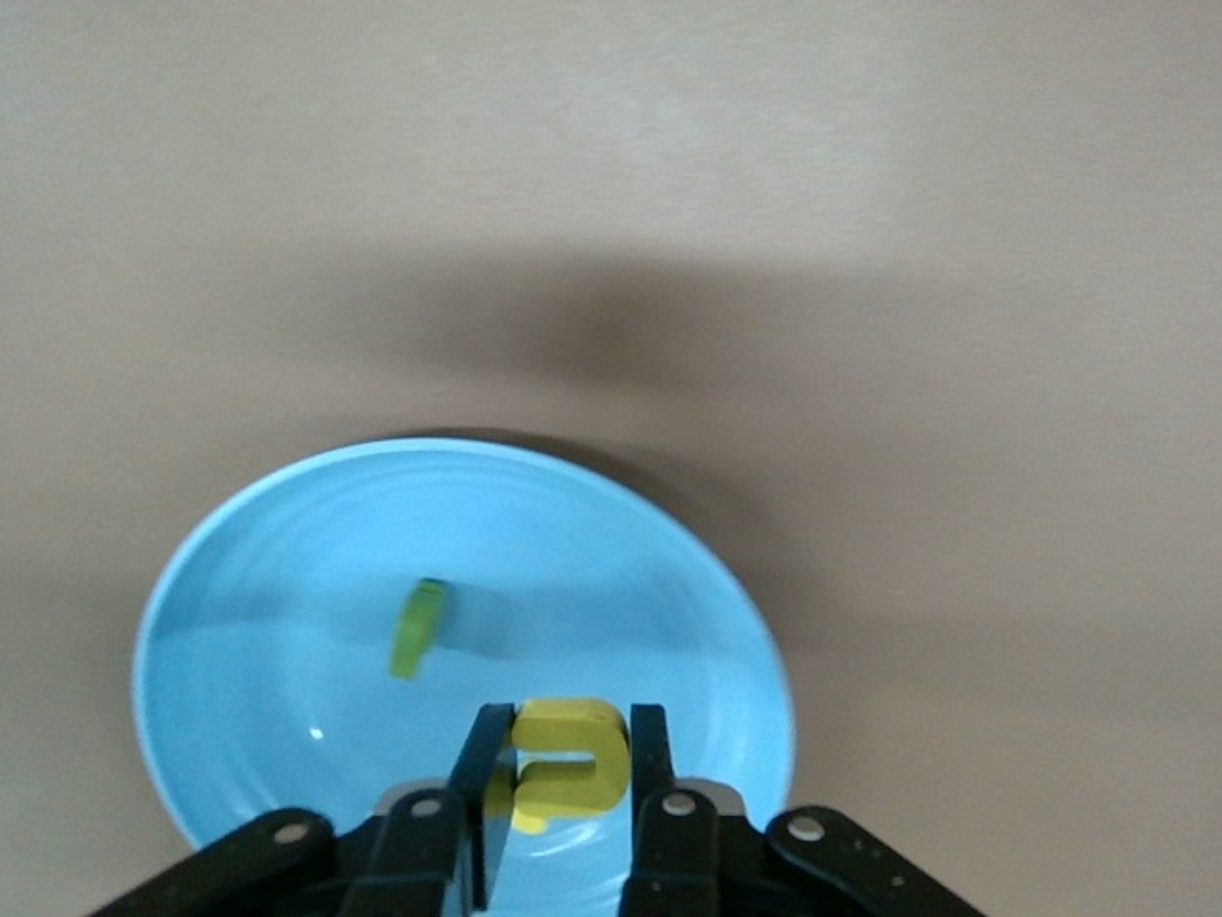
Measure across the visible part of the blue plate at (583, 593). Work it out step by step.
True span ≈ 18.2 cm
Edges: (135, 649), (761, 622)
Apparent span = √((761 - 135)² + (649 - 622)²) = 627 px
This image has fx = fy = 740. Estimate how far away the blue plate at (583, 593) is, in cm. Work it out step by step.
Depth = focal length × true span / apparent span = 740 × 18.2 / 627 = 21.5 cm
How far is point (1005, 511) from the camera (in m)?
0.22
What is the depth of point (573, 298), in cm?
20.6
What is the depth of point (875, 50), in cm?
18.3
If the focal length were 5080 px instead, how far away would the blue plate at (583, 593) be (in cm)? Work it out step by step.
Depth = focal length × true span / apparent span = 5080 × 18.2 / 627 = 147.5 cm
